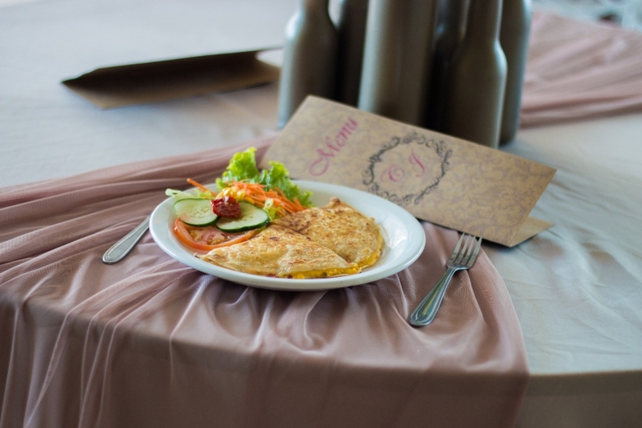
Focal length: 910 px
Measured from the camera, point (490, 167) is 92.0 centimetres away.
Of the menu card at (415, 169) and the silver fork, the camera is farther from the menu card.
The folded crepe at (282, 256) and the salad garnish at (236, 203) sit about 9.5 centimetres from each other.
The distance between the lens and the salad garnish is 84.3 centimetres.
For point (333, 354) versus point (448, 206), the deeper object is point (448, 206).
The menu card at (415, 169) lies at a distance from the silver fork at (440, 287) of about 20.8 centimetres.
The distance of point (490, 167) from point (333, 354) is about 33.2 centimetres.
